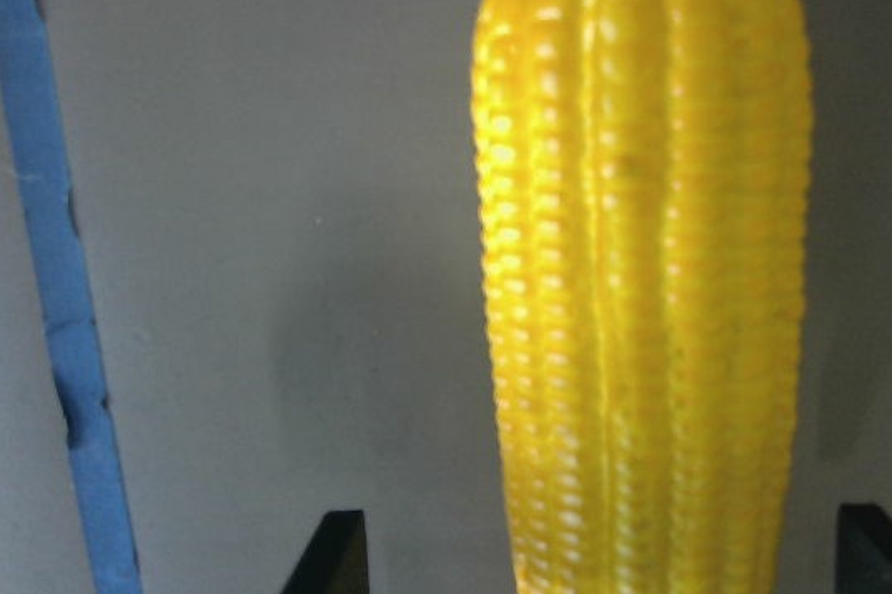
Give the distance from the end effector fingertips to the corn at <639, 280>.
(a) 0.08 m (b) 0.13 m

(a)

